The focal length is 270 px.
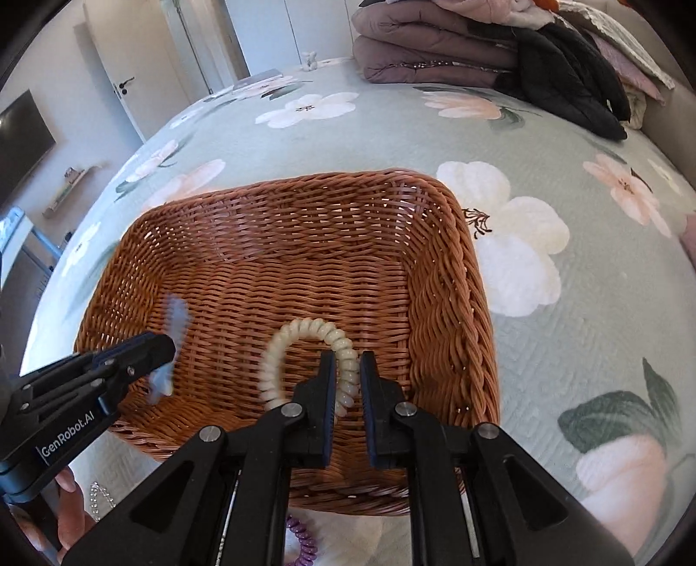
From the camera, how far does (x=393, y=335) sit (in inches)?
6.15

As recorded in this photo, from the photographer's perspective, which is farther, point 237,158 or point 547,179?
point 237,158

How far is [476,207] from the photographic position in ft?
0.71

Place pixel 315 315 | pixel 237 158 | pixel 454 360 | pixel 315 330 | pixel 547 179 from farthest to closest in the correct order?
pixel 237 158 > pixel 547 179 > pixel 315 315 > pixel 315 330 > pixel 454 360

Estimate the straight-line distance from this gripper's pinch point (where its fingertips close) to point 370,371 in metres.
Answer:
0.03

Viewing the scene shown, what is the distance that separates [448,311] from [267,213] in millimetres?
139

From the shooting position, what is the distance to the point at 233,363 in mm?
160

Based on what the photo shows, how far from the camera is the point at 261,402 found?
5.74 inches

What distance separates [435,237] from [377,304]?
0.182 ft

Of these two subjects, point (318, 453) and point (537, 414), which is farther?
point (537, 414)

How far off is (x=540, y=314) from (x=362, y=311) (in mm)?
129

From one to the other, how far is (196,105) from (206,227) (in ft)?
3.29

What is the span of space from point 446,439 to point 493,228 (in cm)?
19.0

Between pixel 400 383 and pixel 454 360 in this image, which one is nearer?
pixel 454 360

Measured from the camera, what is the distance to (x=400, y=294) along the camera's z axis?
169 millimetres

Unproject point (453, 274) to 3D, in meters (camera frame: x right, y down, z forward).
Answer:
(0.049, -0.007, 0.118)

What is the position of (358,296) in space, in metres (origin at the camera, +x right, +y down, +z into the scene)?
(0.007, 0.004, 0.174)

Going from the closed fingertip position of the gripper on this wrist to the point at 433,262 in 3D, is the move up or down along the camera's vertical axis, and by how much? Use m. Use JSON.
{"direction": "up", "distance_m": 0.052}

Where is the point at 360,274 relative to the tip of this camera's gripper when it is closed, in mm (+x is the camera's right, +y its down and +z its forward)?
(8, -47, 52)

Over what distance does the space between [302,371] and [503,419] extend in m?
0.12

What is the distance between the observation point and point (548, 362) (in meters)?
0.14

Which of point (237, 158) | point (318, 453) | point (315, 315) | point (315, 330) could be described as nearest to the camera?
point (318, 453)

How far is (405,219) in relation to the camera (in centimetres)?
16.8

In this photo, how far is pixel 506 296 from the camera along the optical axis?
16.7 centimetres

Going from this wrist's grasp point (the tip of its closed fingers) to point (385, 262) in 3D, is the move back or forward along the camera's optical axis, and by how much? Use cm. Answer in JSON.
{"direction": "forward", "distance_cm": 5.4}

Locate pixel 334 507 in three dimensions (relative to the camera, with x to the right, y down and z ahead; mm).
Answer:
(-5, 80, 75)

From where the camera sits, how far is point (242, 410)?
14.4 centimetres
